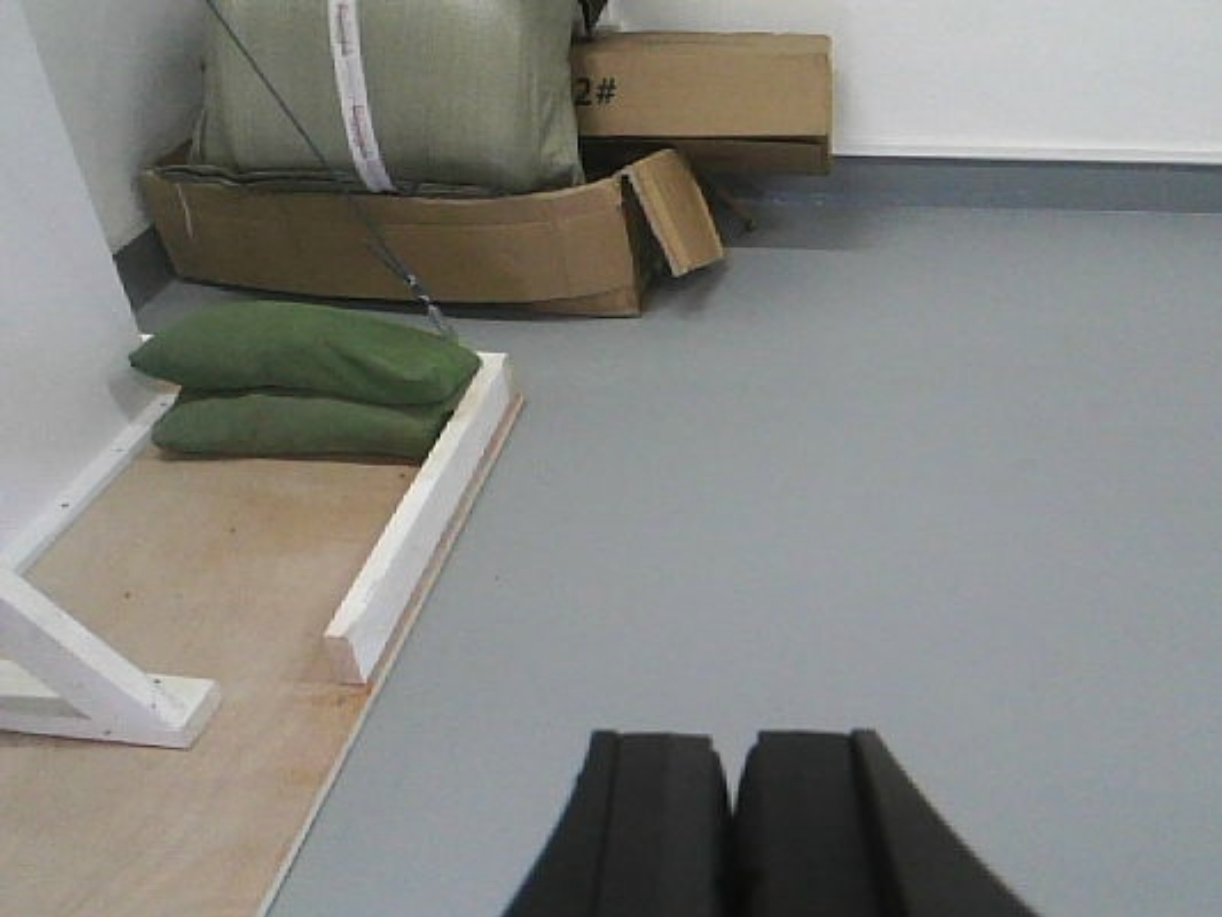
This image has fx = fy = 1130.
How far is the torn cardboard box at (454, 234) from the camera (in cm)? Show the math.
True span ≈ 104.5 cm
Endpoints: (161, 236), (716, 233)
Span in pixels = √((716 - 161)² + (236 - 233)²) = 555 px
Distance from the camera = focal length · true span / span in pixels = 1130 · 104.5 / 555 = 212.8 cm
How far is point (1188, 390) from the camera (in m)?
1.866
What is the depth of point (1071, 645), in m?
1.402
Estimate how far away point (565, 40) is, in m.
2.007
